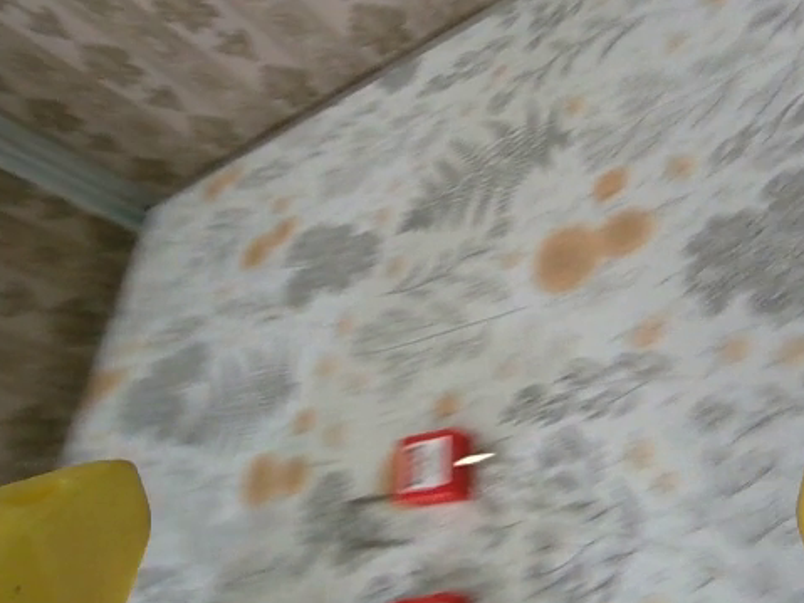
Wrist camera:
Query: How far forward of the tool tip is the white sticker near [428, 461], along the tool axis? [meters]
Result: Looks like 0.22 m.
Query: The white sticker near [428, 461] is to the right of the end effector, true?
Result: Nope.
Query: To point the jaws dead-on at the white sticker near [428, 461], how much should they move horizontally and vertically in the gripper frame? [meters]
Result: Move the gripper 0.02 m to the left and 0.21 m down.
